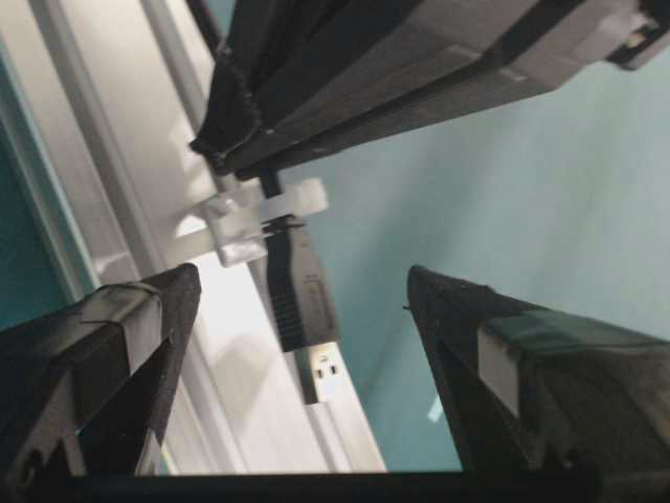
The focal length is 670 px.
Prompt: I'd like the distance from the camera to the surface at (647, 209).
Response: From where the picture was taken, the surface at (647, 209) is about 35.2 cm away.

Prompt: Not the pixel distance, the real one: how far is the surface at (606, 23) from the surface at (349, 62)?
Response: In the real scene, the surface at (606, 23) and the surface at (349, 62) are separated by 4.9 cm, point to point.

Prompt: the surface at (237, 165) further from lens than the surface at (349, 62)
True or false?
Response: true

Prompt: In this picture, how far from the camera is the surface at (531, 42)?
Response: The camera's distance to the surface at (531, 42) comes out to 11.6 cm.

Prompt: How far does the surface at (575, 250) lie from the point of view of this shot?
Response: Along the camera's viewing axis, the surface at (575, 250) is 31.1 cm out.

